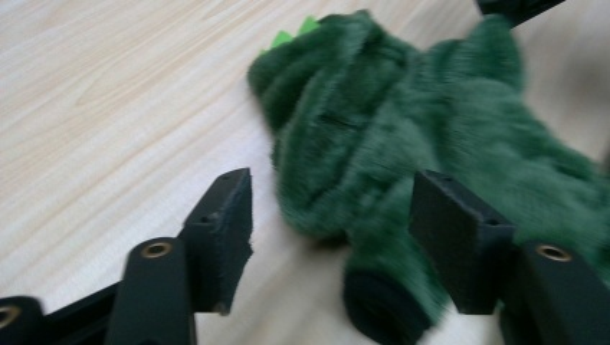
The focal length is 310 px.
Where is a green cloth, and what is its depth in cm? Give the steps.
Position in the image: (384, 111)
Opposite edges: (277, 190), (548, 133)
Apparent size = sqrt((548 - 277)^2 + (190 - 133)^2) = 277 px
True size ≈ 12.8 cm
Depth = focal length * true size / apparent size = 310 * 12.8 / 277 = 14.3 cm
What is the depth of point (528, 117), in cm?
14.6
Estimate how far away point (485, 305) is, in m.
0.07
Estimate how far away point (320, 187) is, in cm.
14.6
